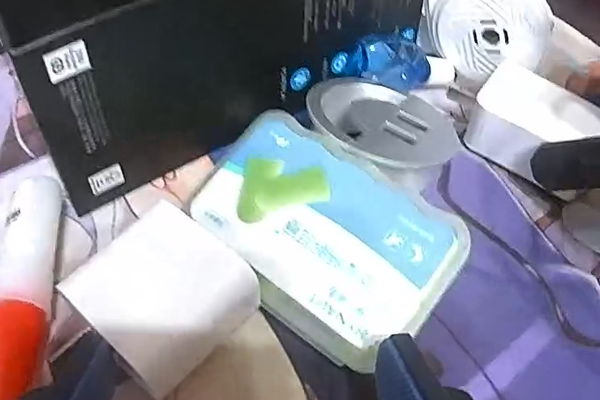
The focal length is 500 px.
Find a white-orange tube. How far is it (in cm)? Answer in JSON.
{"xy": [19, 272], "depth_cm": 14.3}
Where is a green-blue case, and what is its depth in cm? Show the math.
Pixel: (332, 240)
Endpoints: (219, 166), (431, 312)
Size in pixels = sqrt((431 - 219)^2 + (312 - 166)^2) = 257 px
Physical size: about 7.8 cm
Distance from the camera = focal length * physical size / size in pixels = 500 * 7.8 / 257 = 15.2 cm
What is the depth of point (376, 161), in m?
0.155
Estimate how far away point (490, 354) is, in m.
0.139
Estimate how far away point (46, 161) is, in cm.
20.2
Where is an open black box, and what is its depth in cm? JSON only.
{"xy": [203, 31], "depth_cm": 15.4}
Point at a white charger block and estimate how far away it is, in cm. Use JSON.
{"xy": [161, 300], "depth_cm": 13.0}
